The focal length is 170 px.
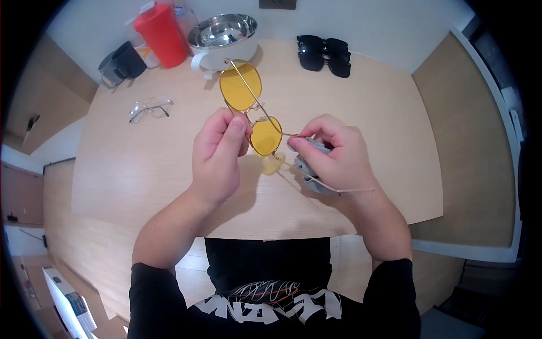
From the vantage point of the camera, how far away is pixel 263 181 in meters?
0.312

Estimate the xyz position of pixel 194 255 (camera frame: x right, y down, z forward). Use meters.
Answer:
(-0.477, 0.496, 1.006)

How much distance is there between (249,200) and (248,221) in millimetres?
38

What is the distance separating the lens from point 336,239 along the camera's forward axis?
1130mm

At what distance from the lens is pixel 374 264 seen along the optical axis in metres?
0.275

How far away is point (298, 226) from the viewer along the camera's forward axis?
0.302m

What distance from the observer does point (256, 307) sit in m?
0.248

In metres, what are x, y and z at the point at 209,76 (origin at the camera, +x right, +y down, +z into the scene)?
(-0.129, -0.236, 0.329)

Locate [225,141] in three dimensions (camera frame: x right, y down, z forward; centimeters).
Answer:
(-4.2, -4.1, 17.5)

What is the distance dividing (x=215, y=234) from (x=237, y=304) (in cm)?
14.0

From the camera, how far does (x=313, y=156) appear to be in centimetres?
20.1

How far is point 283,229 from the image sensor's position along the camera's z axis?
298 millimetres

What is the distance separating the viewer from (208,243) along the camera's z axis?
21.02 inches

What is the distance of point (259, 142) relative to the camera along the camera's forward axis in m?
0.324
